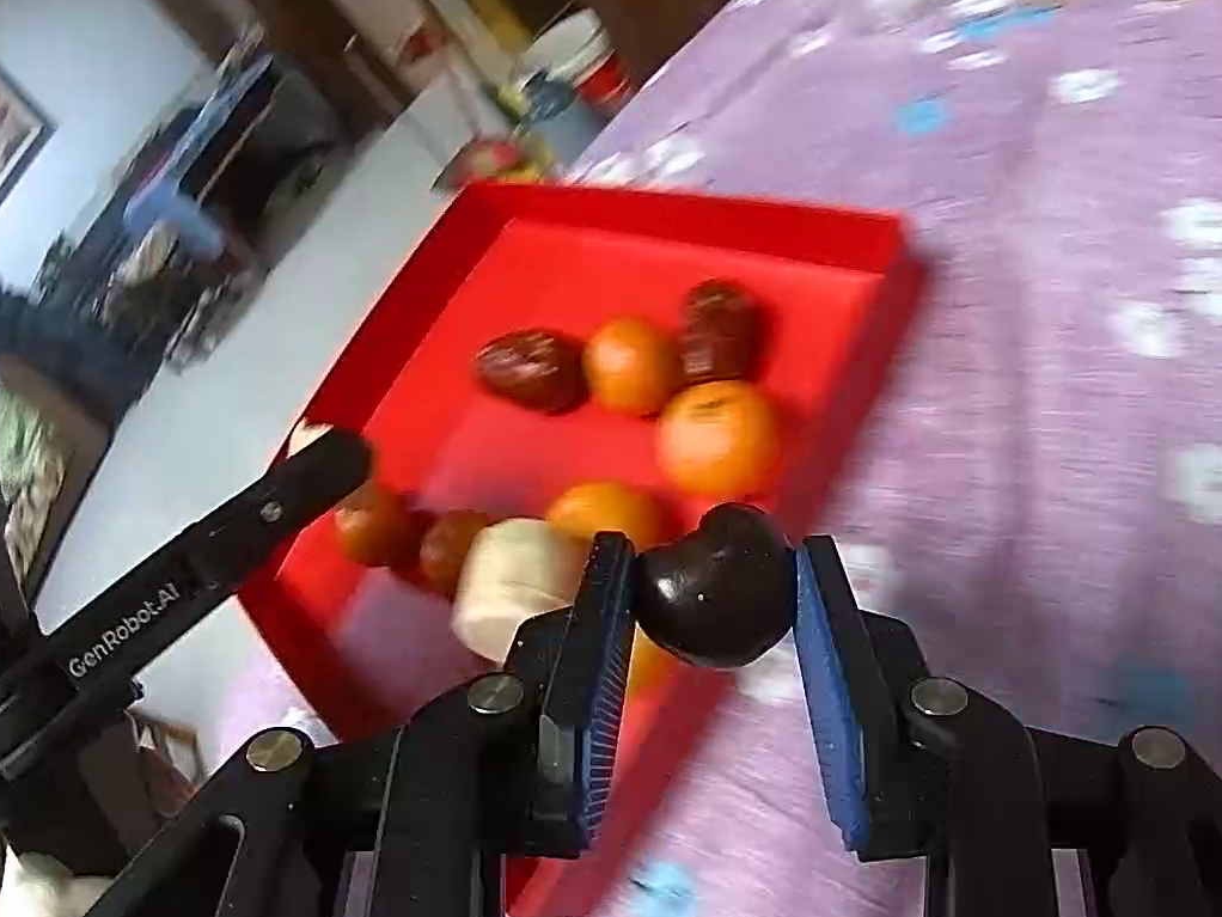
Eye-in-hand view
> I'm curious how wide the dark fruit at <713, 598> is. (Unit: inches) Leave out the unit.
1
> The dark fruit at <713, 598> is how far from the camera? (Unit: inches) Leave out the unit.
4
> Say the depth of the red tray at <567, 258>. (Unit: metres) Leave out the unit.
0.33
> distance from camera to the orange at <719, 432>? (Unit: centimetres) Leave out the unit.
21
